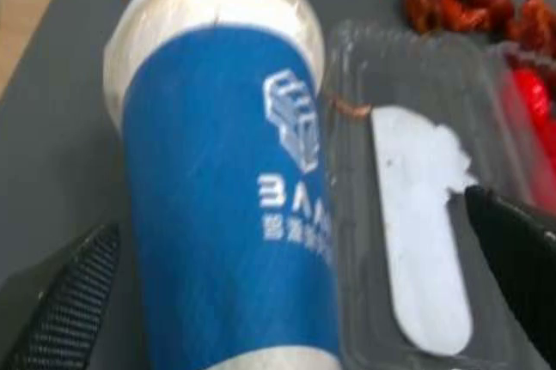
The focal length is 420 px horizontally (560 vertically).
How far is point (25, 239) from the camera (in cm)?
18.2
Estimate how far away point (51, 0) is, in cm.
28.8
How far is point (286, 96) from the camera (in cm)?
13.9
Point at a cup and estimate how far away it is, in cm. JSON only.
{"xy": [229, 226], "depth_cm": 11.8}
